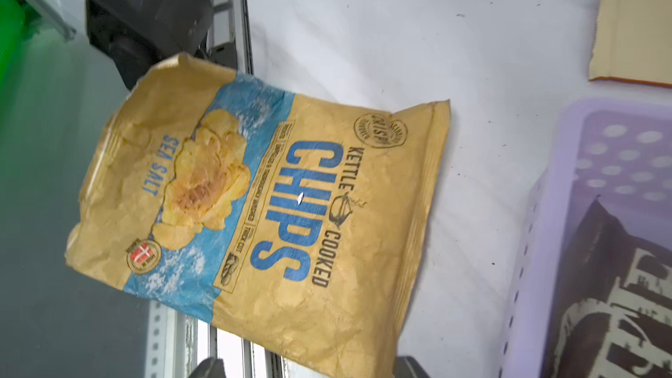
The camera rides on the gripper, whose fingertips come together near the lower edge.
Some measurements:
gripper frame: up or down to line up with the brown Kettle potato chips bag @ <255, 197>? Down.
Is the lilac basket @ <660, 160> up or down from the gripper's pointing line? Up.
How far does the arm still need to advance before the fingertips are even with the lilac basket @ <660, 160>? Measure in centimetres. 10.3 centimetres.
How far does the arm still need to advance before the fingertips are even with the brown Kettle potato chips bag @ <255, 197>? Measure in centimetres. 16.7 centimetres.
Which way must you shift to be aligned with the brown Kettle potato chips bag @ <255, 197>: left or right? Left.
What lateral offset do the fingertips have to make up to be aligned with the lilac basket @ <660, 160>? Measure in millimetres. Right 202 millimetres.
